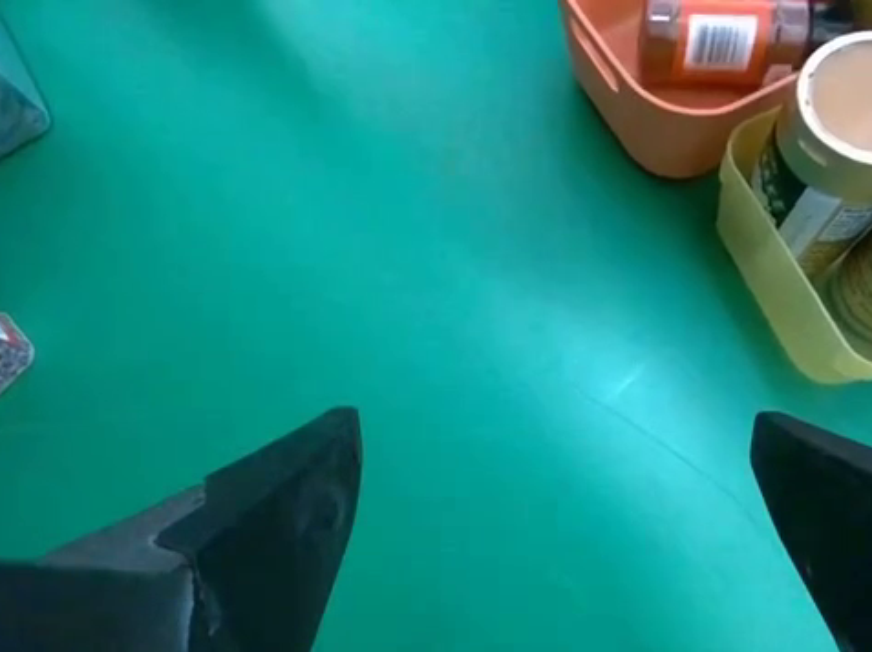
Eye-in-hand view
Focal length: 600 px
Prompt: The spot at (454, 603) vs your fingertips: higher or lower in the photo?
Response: lower

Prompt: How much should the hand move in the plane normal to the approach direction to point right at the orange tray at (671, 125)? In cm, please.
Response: 6cm right, 5cm up

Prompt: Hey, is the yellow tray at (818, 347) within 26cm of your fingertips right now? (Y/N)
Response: Y

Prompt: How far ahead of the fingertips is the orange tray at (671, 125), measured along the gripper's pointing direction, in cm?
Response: approx. 19cm

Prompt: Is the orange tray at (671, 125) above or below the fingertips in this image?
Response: above

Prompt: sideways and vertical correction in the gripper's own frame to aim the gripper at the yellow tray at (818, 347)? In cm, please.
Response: 13cm right, 4cm down

